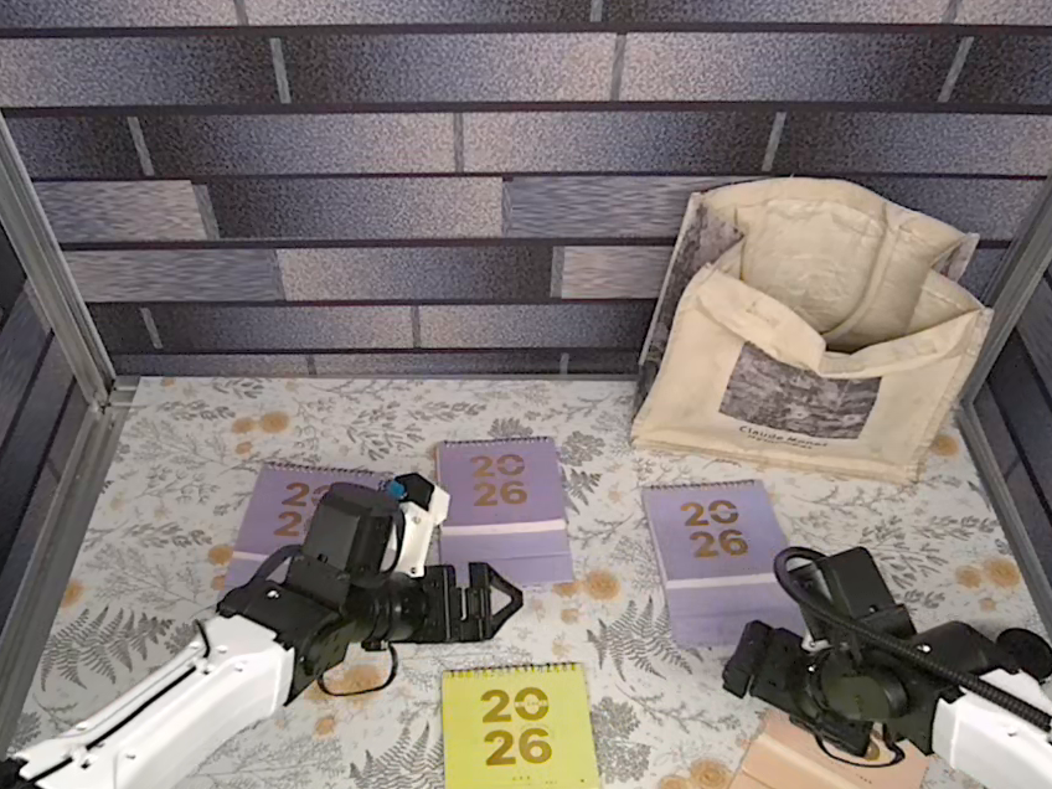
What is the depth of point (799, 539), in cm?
107.9
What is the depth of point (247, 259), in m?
1.122
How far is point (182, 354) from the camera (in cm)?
124.4
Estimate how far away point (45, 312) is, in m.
1.141
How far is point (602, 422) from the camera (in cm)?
119.4
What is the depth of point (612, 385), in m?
1.239
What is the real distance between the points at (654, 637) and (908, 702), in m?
0.407
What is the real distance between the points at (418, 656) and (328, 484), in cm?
26.1
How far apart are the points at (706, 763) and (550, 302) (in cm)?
60.4
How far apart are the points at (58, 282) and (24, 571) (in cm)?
35.8
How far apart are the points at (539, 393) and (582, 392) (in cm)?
5.9
